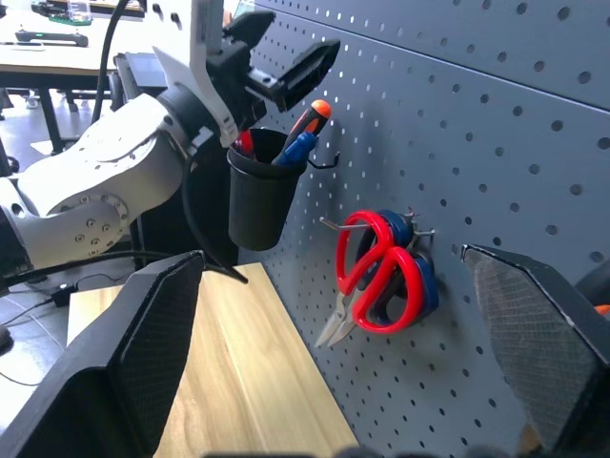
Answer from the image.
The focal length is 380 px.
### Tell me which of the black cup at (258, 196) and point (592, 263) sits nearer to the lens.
Point (592, 263).

